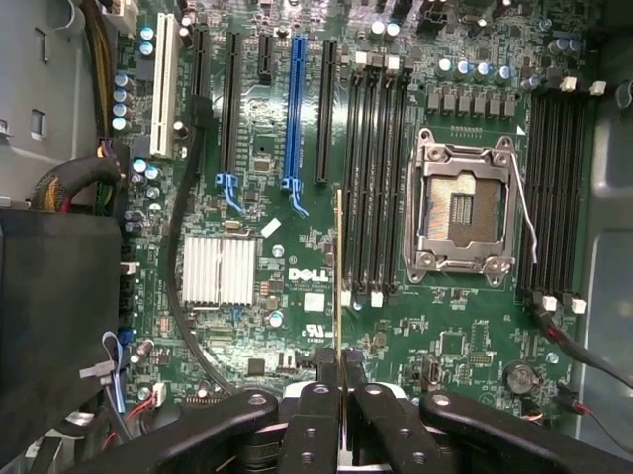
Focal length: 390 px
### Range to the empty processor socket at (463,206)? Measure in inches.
About 10.3 inches.

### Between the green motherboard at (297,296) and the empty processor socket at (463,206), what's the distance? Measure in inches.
About 5.0 inches.

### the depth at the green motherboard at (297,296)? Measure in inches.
About 10.2 inches.

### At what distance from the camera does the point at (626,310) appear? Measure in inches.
About 9.3 inches.

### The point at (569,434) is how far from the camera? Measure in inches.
About 10.8 inches.

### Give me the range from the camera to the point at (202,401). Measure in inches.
About 10.0 inches.

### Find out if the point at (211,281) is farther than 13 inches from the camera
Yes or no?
No.

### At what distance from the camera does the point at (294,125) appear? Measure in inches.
About 9.8 inches.

